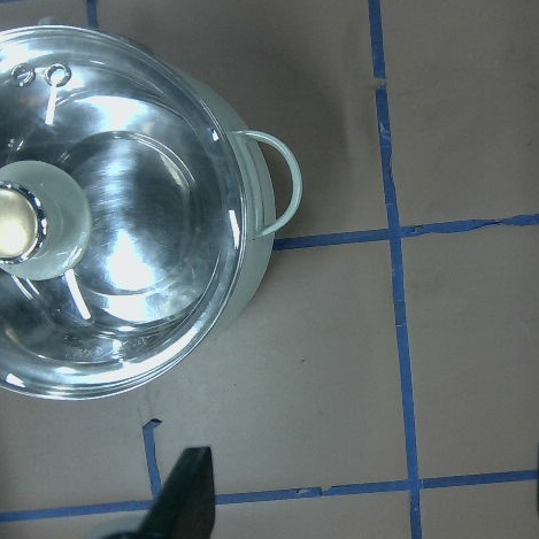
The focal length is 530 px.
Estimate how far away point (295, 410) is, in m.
0.49
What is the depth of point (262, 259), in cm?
40.8
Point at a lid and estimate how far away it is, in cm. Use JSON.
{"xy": [70, 99], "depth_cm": 38.7}
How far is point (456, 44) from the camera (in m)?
0.45
